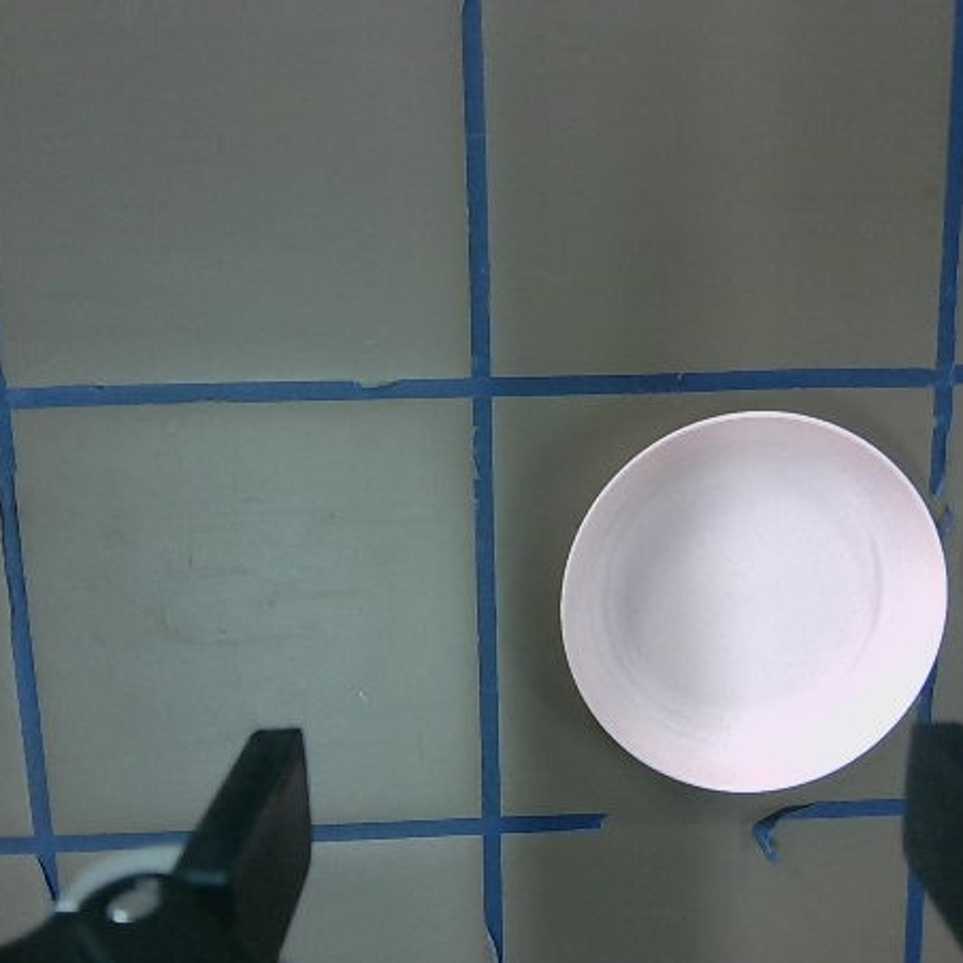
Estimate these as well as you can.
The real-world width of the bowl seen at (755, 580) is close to 19.5 cm.
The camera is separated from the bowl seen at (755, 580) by 52.2 cm.
